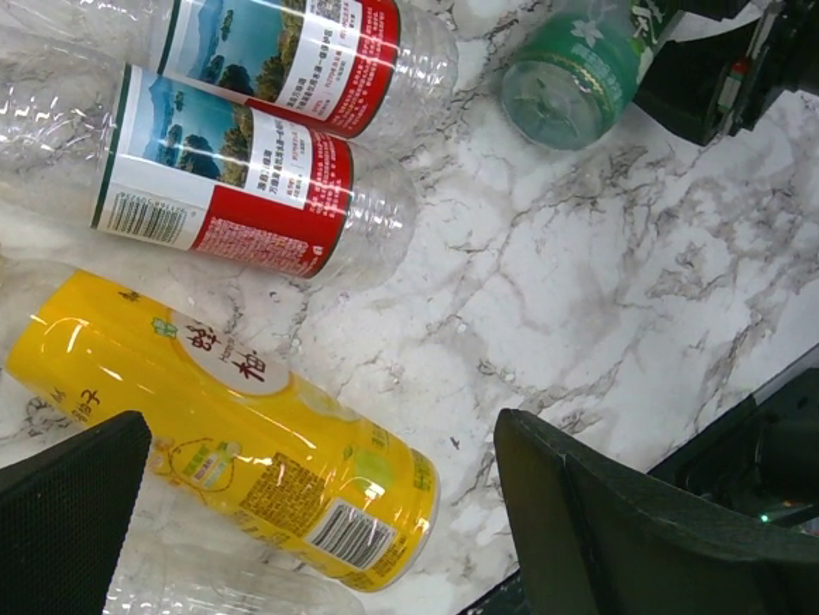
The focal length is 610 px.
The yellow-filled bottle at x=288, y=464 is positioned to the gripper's left.
